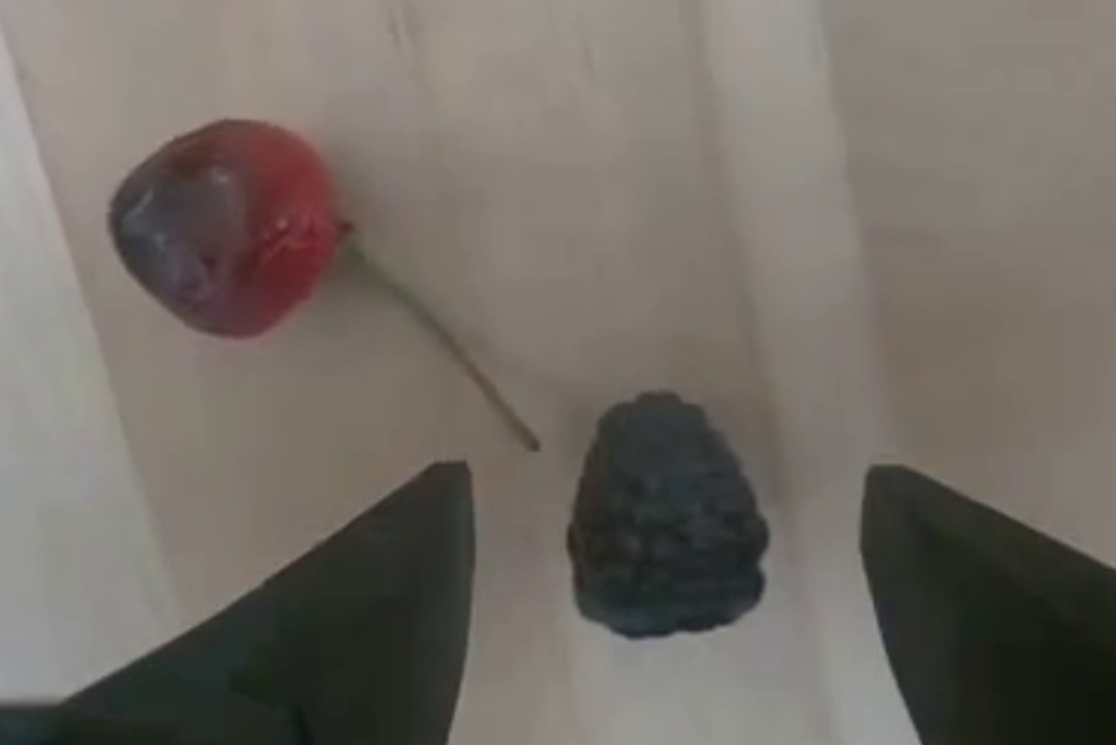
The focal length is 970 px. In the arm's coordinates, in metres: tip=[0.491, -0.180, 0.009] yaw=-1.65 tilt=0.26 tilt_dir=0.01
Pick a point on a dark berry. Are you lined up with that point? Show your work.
Dark berry: pixel (668, 516)
Where the gripper would land: (653, 530)
Gap right in the picture: about 0.001 m
Gap up in the picture: about 0.001 m
Picture right, in the arm's axes = (cos(yaw), sin(yaw)) = (cos(-1.65), sin(-1.65)) = (-0.079, -0.997)
Picture up, in the arm's axes = (-sin(yaw), cos(yaw)) = (0.997, -0.079)
Move = gap right * picture right + gap up * picture up = 0.001 * (-0.079, -0.997) + 0.001 * (0.997, -0.079) = (0.001, -0.001) m
Goal = tip + move = (0.491, -0.180) + (0.001, -0.001) = (0.492, -0.181) m
Distance to move = sqrt(0.001^2 + (-0.001)^2) = 0.001 m
Lined up (within 0.02 m)? 0.001 < 0.02, so yes
